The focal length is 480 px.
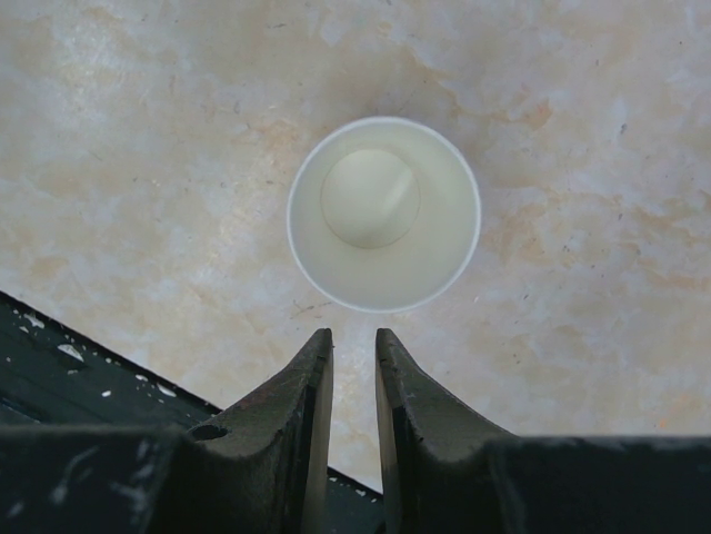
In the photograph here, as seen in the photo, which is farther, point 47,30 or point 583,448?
point 47,30

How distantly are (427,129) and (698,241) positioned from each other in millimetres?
236

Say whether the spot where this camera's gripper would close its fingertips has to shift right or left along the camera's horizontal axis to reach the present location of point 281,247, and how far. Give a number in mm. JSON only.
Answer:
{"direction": "left", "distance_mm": 47}

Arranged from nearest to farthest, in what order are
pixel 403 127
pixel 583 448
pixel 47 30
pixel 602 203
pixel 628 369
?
pixel 583 448 < pixel 403 127 < pixel 47 30 < pixel 602 203 < pixel 628 369

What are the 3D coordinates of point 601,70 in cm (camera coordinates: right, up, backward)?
(15.2, 12.1, -29.2)

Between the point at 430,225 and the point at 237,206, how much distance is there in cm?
12.0

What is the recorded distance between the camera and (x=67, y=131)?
11.28 inches

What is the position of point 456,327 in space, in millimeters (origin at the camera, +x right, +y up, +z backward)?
(69, -41, -327)

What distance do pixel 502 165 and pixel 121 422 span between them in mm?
306

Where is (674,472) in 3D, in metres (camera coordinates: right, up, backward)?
(0.021, -0.014, -0.031)

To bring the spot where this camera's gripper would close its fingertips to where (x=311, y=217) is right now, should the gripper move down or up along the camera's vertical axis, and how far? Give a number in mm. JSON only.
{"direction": "up", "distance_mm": 49}

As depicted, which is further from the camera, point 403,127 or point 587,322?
point 587,322

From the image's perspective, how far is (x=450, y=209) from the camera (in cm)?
24.8

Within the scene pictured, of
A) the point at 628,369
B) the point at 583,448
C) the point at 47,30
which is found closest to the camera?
the point at 583,448

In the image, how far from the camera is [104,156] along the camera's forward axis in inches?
11.45

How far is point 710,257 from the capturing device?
32.4cm

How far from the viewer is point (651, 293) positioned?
32.8 cm

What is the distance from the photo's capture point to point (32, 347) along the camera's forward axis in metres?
0.315

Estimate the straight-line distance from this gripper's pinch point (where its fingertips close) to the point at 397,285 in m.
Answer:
0.111

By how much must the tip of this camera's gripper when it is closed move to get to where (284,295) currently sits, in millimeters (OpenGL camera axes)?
(-46, 3, -167)

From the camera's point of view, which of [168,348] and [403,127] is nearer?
[403,127]

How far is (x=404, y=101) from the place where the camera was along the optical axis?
0.291m

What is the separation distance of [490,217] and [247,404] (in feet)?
0.833

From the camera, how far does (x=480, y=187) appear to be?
1.002 feet

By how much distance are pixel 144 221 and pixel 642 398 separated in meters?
0.369

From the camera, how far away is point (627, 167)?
0.306 meters

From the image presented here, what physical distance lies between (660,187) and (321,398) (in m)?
0.309
